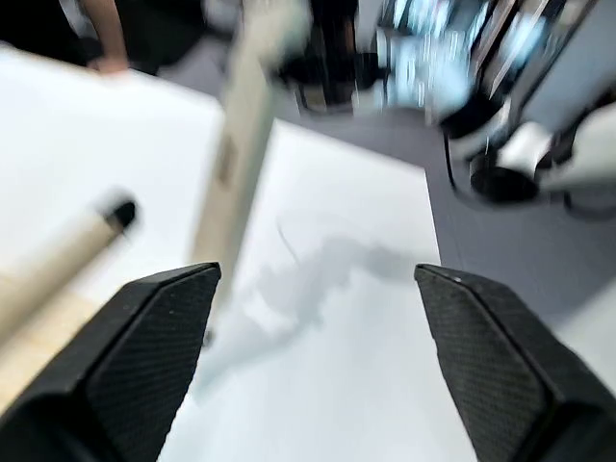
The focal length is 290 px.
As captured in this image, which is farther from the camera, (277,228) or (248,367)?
(277,228)

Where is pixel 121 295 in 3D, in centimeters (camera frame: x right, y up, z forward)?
(-4.3, -1.0, 6.5)

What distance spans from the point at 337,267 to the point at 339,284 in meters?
0.03

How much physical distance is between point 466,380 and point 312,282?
0.26 metres

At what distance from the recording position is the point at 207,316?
0.09m

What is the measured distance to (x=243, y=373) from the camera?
0.799 feet

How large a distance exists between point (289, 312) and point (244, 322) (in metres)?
0.04

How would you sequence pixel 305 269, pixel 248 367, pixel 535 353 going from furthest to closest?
pixel 305 269, pixel 248 367, pixel 535 353

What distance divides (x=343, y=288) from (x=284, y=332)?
91mm

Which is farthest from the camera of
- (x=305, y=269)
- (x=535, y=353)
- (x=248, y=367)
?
(x=305, y=269)

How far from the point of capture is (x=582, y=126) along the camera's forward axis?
11.52 inches

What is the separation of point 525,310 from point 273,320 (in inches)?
9.67

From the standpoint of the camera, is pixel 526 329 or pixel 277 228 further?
pixel 277 228

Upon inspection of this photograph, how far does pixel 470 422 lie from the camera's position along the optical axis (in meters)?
0.07

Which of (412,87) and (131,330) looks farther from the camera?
(412,87)

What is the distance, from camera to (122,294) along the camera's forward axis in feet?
0.22

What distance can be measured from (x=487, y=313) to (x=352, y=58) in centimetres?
22.9

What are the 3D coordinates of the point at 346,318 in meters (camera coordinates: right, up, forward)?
(0.035, -0.072, 0.308)

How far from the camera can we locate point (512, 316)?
61 millimetres

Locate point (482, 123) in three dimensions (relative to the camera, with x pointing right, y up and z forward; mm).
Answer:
(170, 128, 295)

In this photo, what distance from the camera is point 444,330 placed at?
3.22 inches

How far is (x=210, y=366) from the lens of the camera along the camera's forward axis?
241mm

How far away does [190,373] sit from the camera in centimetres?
8.0
